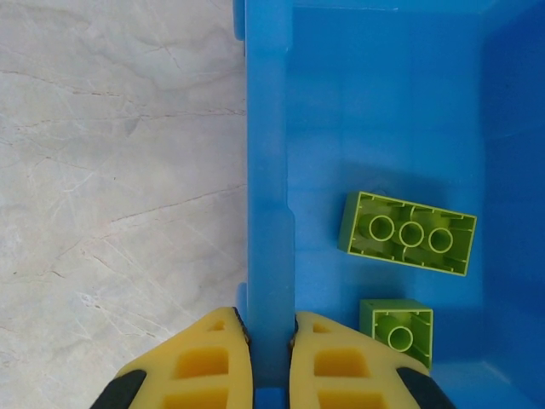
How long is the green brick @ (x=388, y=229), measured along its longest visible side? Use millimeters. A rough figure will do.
66 mm, roughly.

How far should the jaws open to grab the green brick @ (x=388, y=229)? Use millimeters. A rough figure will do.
Something like 32 mm.

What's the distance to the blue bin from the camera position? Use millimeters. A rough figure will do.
Estimated at 188 mm.

